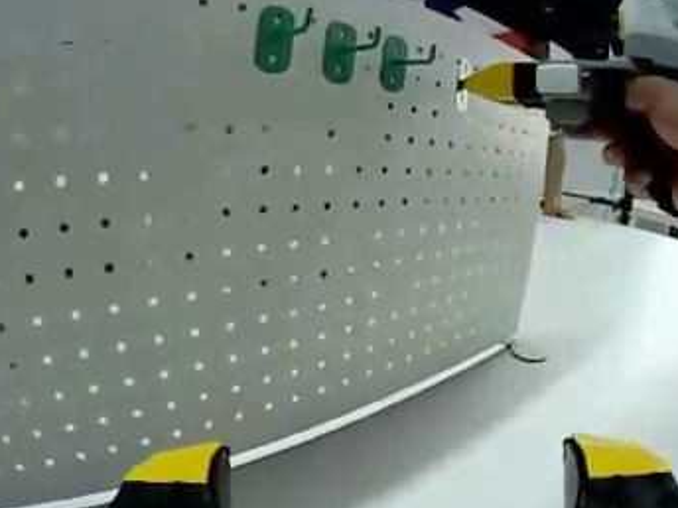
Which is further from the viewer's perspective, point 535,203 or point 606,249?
point 606,249

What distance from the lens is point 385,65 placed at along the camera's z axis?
0.29 m

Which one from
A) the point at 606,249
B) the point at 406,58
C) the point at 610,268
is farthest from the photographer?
the point at 606,249

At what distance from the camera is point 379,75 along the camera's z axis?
293 mm

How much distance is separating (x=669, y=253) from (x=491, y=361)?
1.17 metres

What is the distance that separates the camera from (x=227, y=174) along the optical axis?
25.0 centimetres

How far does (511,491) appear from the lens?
27.7 centimetres

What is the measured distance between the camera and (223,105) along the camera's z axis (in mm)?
235

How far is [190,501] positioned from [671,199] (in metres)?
0.31

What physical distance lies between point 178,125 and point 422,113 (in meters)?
0.20

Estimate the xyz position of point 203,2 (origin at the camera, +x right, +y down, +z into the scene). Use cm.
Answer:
(-8.5, -14.7, 20.6)

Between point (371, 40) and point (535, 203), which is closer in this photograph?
point (371, 40)

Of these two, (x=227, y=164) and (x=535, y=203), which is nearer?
(x=227, y=164)

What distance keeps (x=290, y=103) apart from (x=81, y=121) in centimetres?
13.4

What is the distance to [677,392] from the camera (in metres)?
0.38

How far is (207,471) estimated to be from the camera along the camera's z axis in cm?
9.1

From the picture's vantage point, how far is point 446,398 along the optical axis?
0.41 m

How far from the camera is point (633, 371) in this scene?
0.44m

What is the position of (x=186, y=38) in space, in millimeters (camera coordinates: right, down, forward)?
(-92, -123, 208)

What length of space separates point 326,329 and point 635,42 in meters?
0.31

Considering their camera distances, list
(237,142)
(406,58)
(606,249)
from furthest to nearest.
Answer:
1. (606,249)
2. (406,58)
3. (237,142)

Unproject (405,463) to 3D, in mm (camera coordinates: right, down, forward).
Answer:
(52, 178, 319)

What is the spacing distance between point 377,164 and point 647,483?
28.2cm
